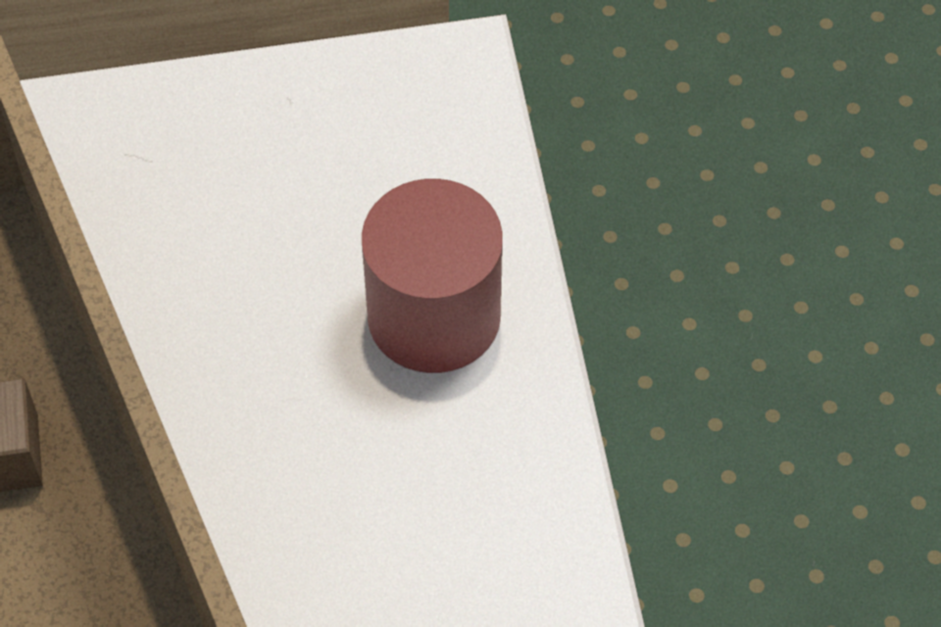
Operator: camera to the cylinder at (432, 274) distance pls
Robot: 27.0 inches, roughly.
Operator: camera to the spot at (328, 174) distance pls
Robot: 30.1 inches, roughly.
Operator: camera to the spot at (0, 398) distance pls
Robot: 27.0 inches, roughly.
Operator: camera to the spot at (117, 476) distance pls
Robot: 27.6 inches, roughly.
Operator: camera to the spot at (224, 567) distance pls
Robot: 27.1 inches, roughly.
